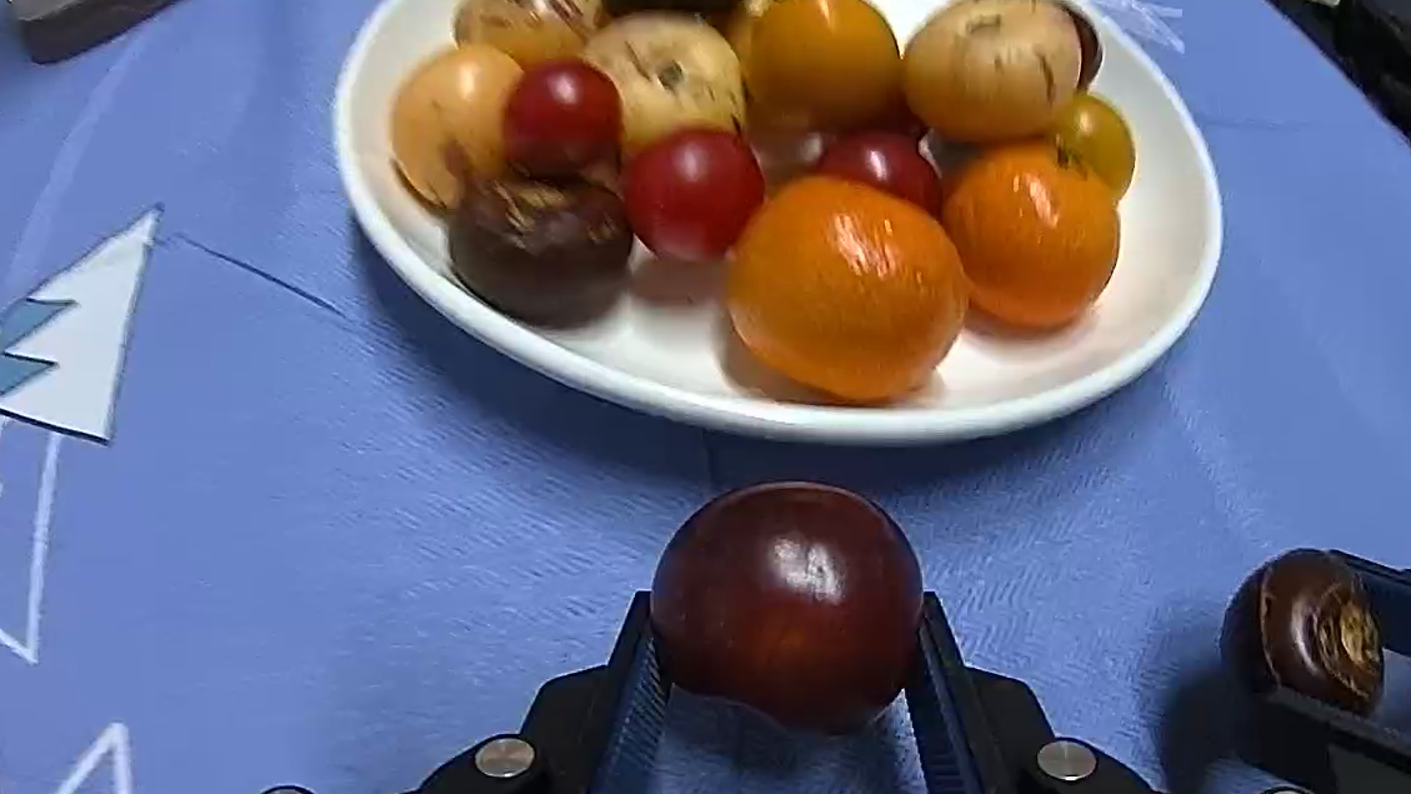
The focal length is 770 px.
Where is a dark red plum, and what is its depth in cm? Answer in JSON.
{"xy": [789, 603], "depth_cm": 9.8}
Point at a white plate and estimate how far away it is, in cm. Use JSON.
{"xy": [1176, 313], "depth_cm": 16.4}
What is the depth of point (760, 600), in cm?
9.8
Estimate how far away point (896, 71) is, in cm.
16.9
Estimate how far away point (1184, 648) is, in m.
0.157
